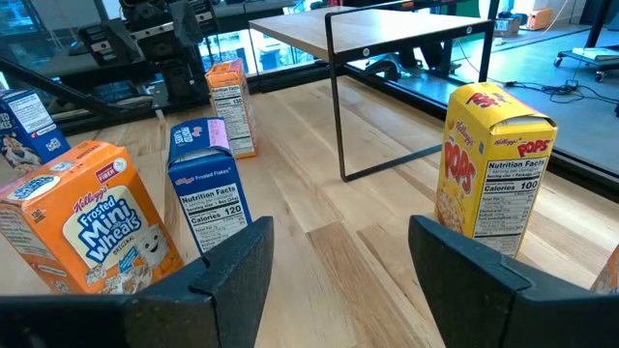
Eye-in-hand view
Query: Gripper needs to go left or right to reach the blue cereal box seen at 203,173?
Result: Left.
Query: From the tips of the fingers, how far forward along the approach axis is the blue cereal box seen at 203,173? (Unit: cm)
Result: 8.9 cm.
